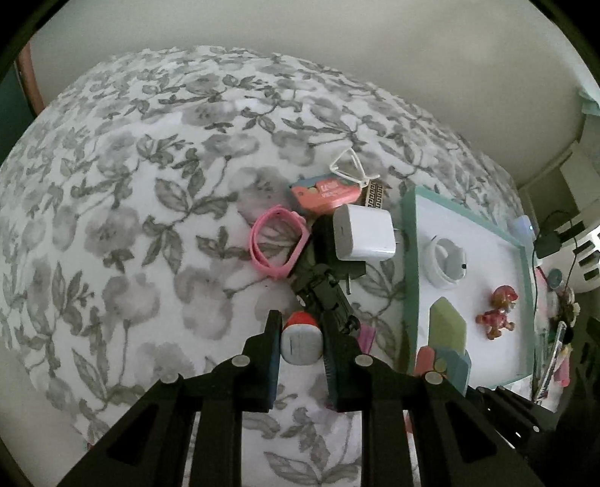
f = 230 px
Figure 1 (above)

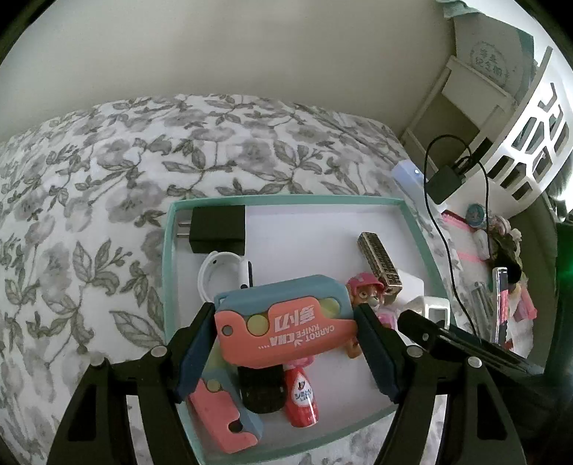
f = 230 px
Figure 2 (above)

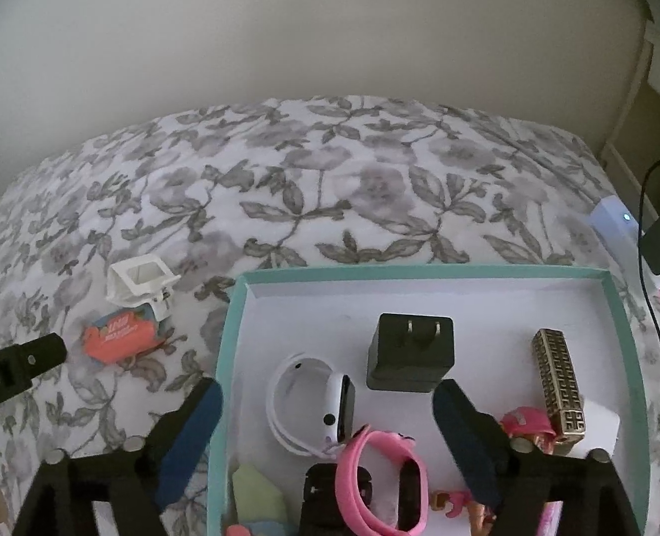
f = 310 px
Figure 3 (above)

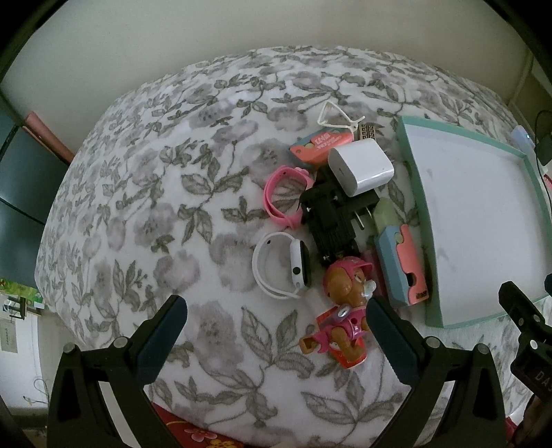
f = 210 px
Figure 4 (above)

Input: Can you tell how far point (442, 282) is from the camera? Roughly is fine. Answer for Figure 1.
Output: 21 centimeters
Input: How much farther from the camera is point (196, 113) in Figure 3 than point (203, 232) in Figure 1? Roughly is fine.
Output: 20 centimeters
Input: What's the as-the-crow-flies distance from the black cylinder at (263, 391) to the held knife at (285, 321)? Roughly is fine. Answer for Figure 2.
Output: 8 centimeters
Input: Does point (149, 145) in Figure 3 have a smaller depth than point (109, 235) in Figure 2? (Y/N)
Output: N
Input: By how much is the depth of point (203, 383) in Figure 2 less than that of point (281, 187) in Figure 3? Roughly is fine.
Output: 14 centimeters
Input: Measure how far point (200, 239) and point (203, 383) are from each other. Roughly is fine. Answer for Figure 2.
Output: 12 centimeters
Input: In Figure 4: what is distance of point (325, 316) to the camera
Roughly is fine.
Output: 15 centimeters
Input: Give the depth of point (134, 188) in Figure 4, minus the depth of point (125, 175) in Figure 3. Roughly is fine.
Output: -6 centimeters
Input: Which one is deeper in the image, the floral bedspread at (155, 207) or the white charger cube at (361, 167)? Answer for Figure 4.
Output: the floral bedspread
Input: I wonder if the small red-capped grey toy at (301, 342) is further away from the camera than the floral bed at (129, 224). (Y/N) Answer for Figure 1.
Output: N
